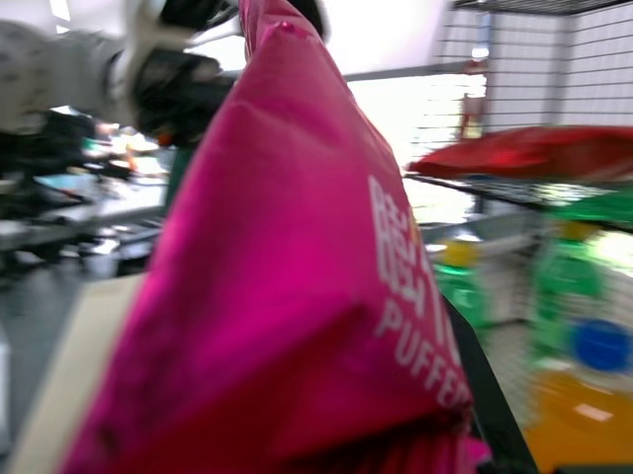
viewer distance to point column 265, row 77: 0.061 metres
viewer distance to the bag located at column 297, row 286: 0.046 metres
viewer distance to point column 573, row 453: 0.200 metres
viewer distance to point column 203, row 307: 0.044 metres
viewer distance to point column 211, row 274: 0.047 metres
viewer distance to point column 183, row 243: 0.047 metres
